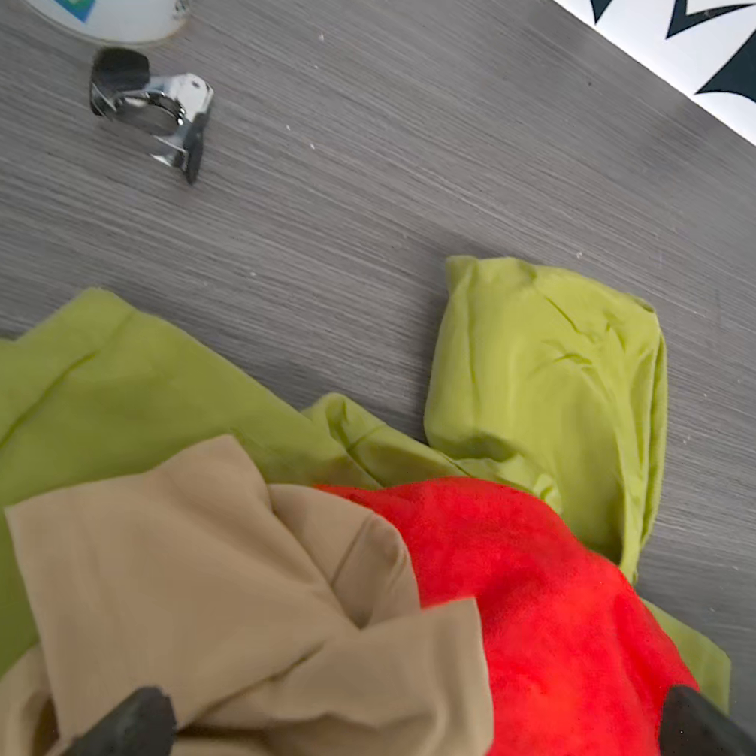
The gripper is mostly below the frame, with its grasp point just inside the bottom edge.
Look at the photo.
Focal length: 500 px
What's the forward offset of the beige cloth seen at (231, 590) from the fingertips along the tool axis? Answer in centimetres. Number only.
4.8
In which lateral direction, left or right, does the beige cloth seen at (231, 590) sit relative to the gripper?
left
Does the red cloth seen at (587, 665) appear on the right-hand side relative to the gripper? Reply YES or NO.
YES
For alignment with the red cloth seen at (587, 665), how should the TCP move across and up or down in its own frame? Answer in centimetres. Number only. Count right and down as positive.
6.8, 6.8
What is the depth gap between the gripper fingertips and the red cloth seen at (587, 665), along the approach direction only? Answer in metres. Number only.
0.068
